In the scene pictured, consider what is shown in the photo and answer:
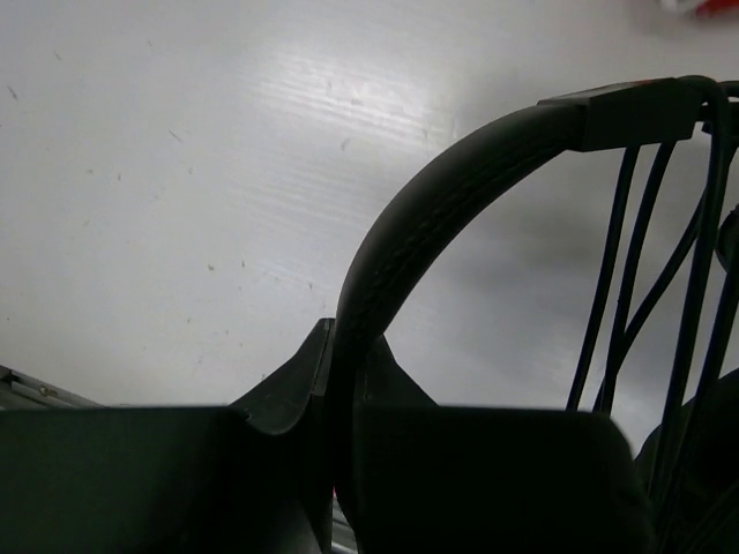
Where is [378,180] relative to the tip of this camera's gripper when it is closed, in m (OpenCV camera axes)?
(0.011, -0.079, 0.133)

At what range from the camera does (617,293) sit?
0.273m

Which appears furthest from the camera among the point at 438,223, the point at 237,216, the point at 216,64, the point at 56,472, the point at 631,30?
the point at 237,216

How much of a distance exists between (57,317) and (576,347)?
401 millimetres

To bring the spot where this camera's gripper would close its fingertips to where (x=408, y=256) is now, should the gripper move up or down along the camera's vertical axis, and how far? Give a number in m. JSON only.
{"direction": "up", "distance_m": 0.022}

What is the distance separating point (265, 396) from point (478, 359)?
24.4 centimetres

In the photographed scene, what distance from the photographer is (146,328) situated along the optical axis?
1.170 ft

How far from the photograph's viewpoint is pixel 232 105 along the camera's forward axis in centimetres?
28.7

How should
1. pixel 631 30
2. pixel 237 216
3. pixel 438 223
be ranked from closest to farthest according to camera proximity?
pixel 438 223
pixel 631 30
pixel 237 216

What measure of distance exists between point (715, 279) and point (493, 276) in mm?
123

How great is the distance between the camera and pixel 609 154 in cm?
25.2

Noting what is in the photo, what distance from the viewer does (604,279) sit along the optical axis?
26.8cm

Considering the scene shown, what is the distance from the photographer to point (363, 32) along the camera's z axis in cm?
25.8

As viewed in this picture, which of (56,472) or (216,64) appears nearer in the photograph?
(56,472)

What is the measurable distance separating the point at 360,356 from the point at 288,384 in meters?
0.020

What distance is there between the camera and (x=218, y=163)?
30.1 cm

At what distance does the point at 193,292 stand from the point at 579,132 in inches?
11.87

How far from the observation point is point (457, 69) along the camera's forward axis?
25.4 cm

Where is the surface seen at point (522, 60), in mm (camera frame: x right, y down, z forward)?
(84, -121, 246)

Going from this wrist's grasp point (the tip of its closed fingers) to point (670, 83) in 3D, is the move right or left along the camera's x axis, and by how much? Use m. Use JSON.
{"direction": "right", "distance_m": 0.070}

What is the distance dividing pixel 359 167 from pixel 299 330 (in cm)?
12.4

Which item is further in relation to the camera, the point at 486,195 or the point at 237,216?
the point at 237,216

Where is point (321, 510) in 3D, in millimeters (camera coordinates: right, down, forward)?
(-9, 41, 81)

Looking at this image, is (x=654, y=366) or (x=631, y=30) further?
(x=654, y=366)

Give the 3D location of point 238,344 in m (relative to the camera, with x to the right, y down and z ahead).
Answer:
(-0.099, 0.048, 0.343)

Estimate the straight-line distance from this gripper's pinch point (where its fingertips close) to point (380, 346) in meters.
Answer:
0.038

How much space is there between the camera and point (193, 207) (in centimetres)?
31.5
